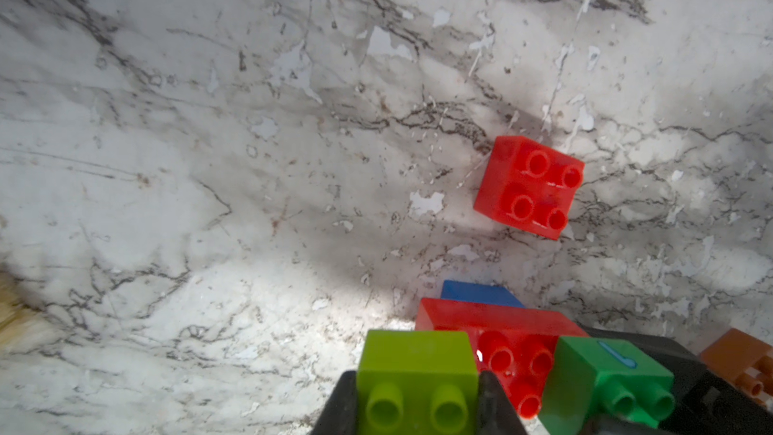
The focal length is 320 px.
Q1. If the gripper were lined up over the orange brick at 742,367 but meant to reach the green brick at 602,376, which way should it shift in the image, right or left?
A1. Left.

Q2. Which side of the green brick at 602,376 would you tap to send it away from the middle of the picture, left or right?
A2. Left.

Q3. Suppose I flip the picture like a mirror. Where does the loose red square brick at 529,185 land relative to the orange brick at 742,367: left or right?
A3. Right.

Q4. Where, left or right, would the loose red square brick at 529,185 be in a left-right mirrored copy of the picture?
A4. Left.

